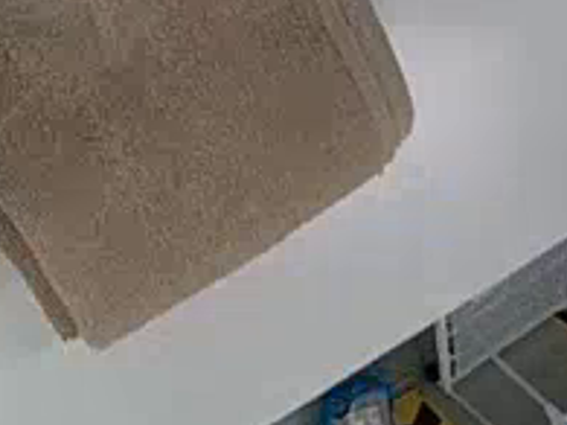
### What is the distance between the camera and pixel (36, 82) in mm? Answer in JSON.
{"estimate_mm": 204}

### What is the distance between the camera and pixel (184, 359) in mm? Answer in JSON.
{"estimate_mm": 371}

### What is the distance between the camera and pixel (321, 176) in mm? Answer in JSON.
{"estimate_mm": 285}

